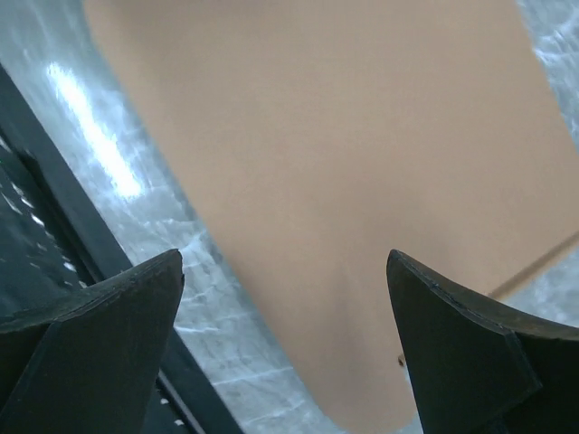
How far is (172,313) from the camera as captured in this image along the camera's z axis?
0.451 feet

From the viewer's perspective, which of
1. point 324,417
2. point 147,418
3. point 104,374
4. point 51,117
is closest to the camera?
point 104,374

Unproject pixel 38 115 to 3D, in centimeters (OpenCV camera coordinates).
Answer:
(-17.6, -6.8, 24.1)

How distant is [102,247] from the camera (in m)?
0.25

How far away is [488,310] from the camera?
85 millimetres

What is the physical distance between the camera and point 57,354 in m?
0.07

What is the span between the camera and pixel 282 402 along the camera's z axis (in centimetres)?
28.4

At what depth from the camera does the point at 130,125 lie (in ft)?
0.83

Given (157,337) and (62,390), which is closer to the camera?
(62,390)

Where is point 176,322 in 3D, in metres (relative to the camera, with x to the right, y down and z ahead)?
(-0.089, 0.080, 0.265)

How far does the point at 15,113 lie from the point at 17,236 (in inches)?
3.28

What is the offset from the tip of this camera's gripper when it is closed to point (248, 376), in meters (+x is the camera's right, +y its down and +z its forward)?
(-0.032, 0.108, 0.128)

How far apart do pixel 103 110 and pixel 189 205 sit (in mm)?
88

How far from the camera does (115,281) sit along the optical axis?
106 mm

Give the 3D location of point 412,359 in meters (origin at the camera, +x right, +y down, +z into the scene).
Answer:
(0.038, 0.048, 0.117)

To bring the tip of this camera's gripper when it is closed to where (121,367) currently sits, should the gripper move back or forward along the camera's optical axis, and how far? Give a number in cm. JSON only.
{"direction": "back", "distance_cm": 5.1}

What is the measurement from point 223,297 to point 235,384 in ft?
0.23

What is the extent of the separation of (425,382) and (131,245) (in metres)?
0.22

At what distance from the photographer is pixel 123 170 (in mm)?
252

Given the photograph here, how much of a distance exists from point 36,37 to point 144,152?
10.1 centimetres

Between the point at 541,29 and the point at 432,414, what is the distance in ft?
1.13

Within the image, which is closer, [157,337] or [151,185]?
[157,337]

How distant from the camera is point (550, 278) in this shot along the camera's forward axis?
0.32 m

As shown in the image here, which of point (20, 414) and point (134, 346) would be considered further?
point (134, 346)

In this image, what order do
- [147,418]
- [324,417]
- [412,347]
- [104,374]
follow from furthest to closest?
[324,417] → [147,418] → [412,347] → [104,374]

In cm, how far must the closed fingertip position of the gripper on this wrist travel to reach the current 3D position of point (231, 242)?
11.1

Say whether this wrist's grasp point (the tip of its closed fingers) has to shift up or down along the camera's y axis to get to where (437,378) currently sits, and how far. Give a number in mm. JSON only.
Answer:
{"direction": "down", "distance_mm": 26}
